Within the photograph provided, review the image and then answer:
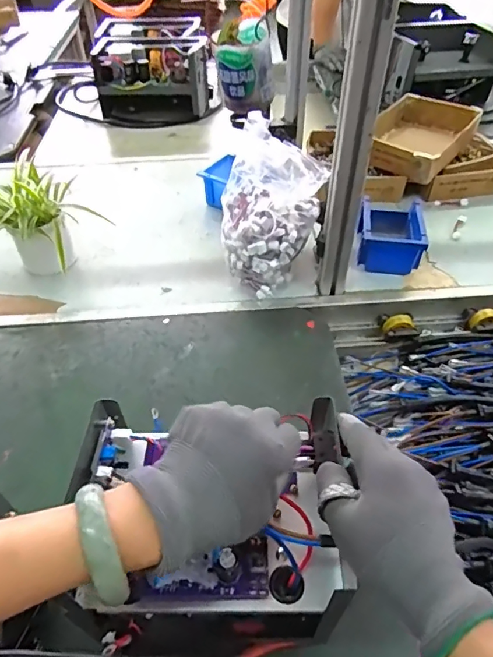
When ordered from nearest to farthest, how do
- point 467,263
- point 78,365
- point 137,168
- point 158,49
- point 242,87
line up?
point 242,87 < point 78,365 < point 467,263 < point 137,168 < point 158,49

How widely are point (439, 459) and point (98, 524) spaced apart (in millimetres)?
496

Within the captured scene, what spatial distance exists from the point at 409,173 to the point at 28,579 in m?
0.90

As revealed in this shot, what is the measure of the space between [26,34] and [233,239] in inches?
66.80

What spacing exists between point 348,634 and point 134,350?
0.45m

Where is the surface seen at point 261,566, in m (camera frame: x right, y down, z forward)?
(0.012, 0.181, 0.355)

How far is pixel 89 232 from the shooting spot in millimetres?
821

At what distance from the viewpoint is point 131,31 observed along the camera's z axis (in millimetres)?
1376

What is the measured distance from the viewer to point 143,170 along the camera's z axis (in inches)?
42.43

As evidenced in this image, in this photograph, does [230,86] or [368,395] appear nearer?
[230,86]

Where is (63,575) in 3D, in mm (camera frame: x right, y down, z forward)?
(-102, 138, 263)

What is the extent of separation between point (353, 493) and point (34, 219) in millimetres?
653

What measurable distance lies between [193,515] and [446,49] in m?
1.38

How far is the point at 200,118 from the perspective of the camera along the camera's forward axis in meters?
1.26

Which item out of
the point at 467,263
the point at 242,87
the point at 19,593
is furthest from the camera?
the point at 467,263

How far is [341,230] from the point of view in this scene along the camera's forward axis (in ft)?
2.24

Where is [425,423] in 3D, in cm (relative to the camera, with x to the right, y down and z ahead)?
(24.9, 13.3, 65.1)

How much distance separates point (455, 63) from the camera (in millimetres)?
1228

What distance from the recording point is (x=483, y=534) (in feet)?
1.79

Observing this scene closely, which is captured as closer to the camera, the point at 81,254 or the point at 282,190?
the point at 282,190

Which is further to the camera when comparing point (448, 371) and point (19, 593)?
point (448, 371)

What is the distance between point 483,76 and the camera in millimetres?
1230

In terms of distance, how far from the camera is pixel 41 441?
0.60 meters
